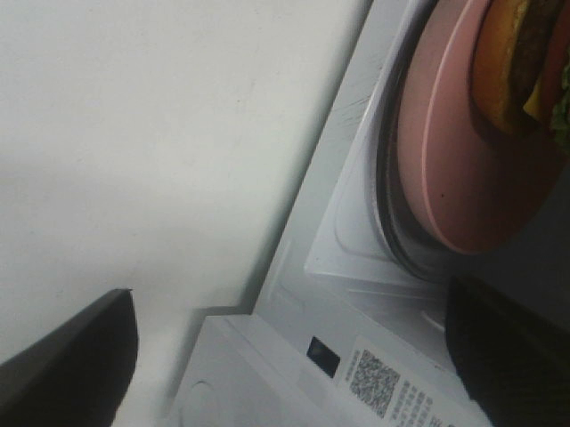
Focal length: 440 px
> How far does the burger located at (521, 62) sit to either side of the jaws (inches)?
right: 5.7
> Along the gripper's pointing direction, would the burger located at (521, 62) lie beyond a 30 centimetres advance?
No.
